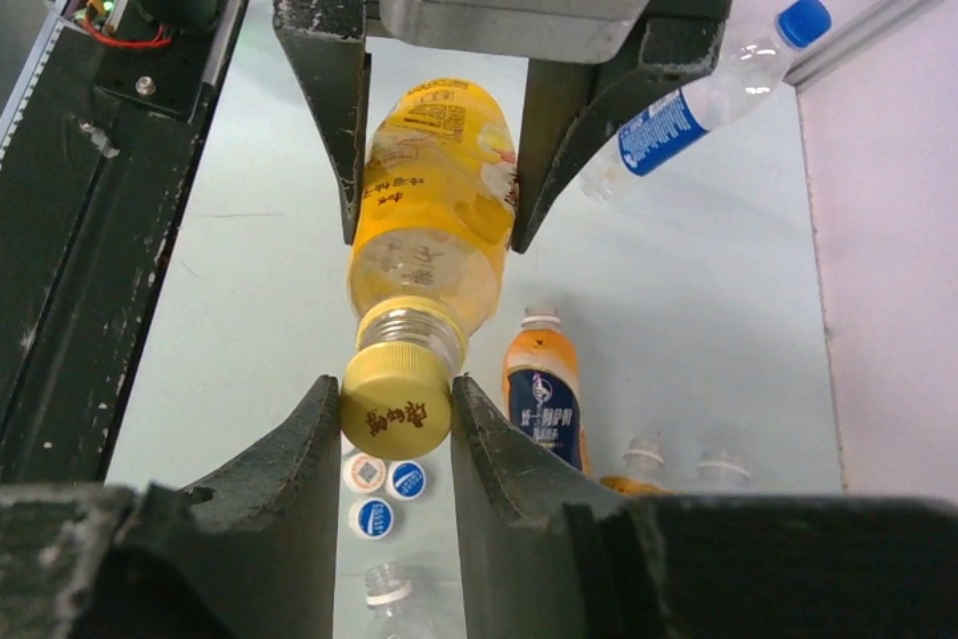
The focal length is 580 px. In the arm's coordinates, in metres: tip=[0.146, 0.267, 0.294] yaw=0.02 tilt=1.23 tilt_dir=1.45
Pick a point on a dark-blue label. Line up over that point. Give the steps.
Dark-blue label: at (663, 129)
Going straight down, the gripper lands at: (258, 465)
Offset right in the image ≈ 0.304 m
Offset up in the image ≈ 0.274 m
Image right, in the arm's axes = (cos(yaw), sin(yaw)) = (cos(0.02), sin(0.02)) = (1.000, 0.020)
Image up, in the arm's axes = (-sin(yaw), cos(yaw)) = (-0.020, 1.000)
Move = offset right × image right + offset up × image up = 0.304 × (1.000, 0.020) + 0.274 × (-0.020, 1.000) = (0.299, 0.280) m
Target = tip + move = (0.146, 0.267) + (0.299, 0.280) = (0.445, 0.547) m
Distance to move = √(0.299² + 0.280²) = 0.410 m
Lined up already (within 0.02 m)? 0.410 ≥ 0.02, so no
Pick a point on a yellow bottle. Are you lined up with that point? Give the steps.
Yellow bottle: at (439, 169)
Going straight down, the gripper lands at: (258, 465)
Offset right in the image ≈ 0.025 m
Offset up in the image ≈ 0.085 m
Image right, in the arm's axes = (cos(yaw), sin(yaw)) = (cos(0.02), sin(0.02)) = (1.000, 0.020)
Image up, in the arm's axes = (-sin(yaw), cos(yaw)) = (-0.020, 1.000)
Move = offset right × image right + offset up × image up = 0.025 × (1.000, 0.020) + 0.085 × (-0.020, 1.000) = (0.023, 0.086) m
Target = tip + move = (0.146, 0.267) + (0.023, 0.086) = (0.169, 0.353) m
Distance to move = √(0.023² + 0.086²) = 0.089 m
Lined up (within 0.02 m)? 0.089 ≥ 0.02, so no
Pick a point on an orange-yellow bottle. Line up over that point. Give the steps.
Orange-yellow bottle: at (542, 362)
Going straight down, the gripper lands at: (258, 465)
Offset right in the image ≈ 0.202 m
Offset up in the image ≈ 0.076 m
Image right, in the arm's axes = (cos(yaw), sin(yaw)) = (cos(0.02), sin(0.02)) = (1.000, 0.020)
Image up, in the arm's axes = (-sin(yaw), cos(yaw)) = (-0.020, 1.000)
Move = offset right × image right + offset up × image up = 0.202 × (1.000, 0.020) + 0.076 × (-0.020, 1.000) = (0.200, 0.080) m
Target = tip + move = (0.146, 0.267) + (0.200, 0.080) = (0.346, 0.347) m
Distance to move = √(0.200² + 0.080²) = 0.215 m
Lined up already (within 0.02 m)? 0.215 ≥ 0.02, so no
